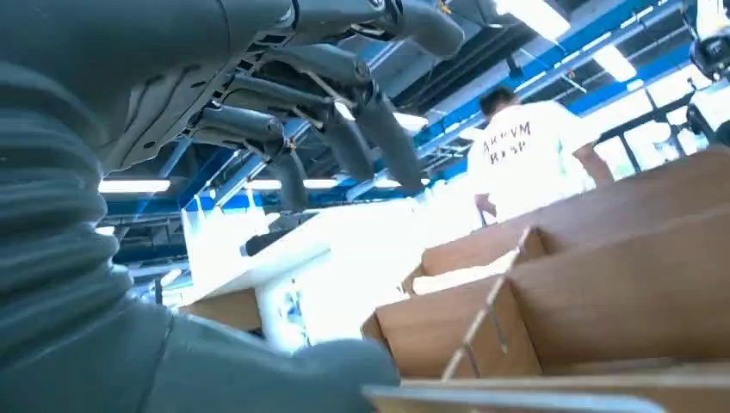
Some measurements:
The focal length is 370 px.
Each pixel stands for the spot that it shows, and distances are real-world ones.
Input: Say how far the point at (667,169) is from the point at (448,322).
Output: Approximately 0.129 m.
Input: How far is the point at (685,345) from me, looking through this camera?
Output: Maybe 0.136 m.
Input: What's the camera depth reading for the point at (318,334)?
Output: The point at (318,334) sits about 0.834 m away.
